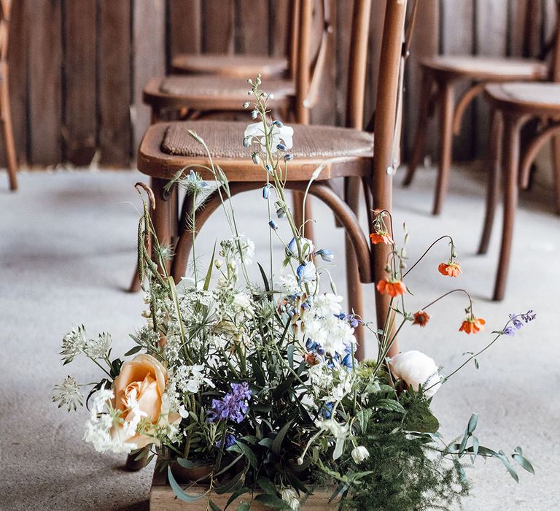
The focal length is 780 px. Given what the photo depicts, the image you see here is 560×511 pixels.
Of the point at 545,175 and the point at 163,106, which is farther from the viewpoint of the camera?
the point at 545,175

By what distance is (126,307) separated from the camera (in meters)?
1.93

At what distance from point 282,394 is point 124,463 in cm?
37

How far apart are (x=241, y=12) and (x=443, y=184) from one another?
1181 millimetres

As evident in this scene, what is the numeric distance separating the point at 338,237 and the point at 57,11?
159cm

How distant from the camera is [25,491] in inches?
46.7

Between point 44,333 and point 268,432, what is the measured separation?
35.3 inches

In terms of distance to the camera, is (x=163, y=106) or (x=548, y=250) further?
(x=548, y=250)

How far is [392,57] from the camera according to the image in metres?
1.26

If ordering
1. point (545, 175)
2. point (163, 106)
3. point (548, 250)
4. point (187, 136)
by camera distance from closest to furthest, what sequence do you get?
1. point (187, 136)
2. point (163, 106)
3. point (548, 250)
4. point (545, 175)

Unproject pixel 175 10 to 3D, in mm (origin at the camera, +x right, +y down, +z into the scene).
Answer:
(-433, -1012, 3244)

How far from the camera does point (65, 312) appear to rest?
6.20 ft

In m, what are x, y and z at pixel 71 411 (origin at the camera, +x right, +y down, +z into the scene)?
(-0.38, 0.29, 1.44)

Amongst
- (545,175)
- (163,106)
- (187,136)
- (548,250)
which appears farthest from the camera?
(545,175)

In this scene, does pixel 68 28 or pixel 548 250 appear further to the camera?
pixel 68 28

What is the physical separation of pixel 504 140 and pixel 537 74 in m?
0.83

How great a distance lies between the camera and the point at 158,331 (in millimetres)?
1055

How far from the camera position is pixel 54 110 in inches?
129

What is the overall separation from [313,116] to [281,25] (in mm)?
404

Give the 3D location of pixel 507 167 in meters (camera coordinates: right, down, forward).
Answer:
(0.58, -0.22, 1.99)

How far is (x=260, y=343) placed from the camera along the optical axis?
1044 mm

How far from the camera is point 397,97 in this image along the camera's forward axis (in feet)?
4.35

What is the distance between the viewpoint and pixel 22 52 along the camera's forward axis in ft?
10.5
